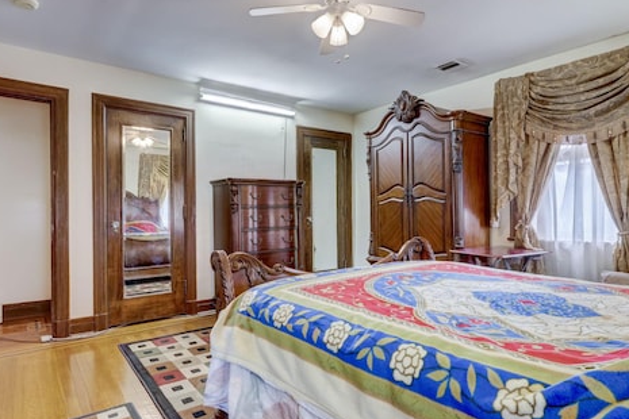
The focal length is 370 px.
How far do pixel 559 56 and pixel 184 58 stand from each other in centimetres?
332

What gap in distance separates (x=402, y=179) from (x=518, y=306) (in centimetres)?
262

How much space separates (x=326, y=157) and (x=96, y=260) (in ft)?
10.3

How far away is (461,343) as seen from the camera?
97 centimetres

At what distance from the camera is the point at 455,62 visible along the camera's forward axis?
11.5 feet

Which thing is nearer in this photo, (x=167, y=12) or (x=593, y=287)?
(x=593, y=287)

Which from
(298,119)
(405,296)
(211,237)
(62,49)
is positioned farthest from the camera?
(298,119)

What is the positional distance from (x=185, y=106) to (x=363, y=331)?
3572mm

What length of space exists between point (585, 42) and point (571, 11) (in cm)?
63

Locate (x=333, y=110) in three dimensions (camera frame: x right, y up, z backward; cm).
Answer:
(26, 139, -522)

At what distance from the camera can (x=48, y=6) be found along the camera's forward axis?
248cm

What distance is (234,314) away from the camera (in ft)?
5.39

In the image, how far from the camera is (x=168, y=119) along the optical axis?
3895 millimetres

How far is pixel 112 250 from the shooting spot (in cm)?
354

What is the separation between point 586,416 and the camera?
0.69m

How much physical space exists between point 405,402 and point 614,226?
9.90ft

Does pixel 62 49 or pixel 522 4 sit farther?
pixel 62 49

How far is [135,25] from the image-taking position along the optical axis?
9.07ft

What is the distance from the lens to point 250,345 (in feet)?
4.90

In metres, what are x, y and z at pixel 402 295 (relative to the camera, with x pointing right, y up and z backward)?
(0.35, -0.35, -1.51)

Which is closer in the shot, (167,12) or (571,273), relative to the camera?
(167,12)

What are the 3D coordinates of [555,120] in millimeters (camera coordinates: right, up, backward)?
(2033, 747, -3204)

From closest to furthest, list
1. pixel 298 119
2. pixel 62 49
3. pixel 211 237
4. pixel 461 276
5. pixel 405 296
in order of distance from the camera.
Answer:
pixel 405 296, pixel 461 276, pixel 62 49, pixel 211 237, pixel 298 119
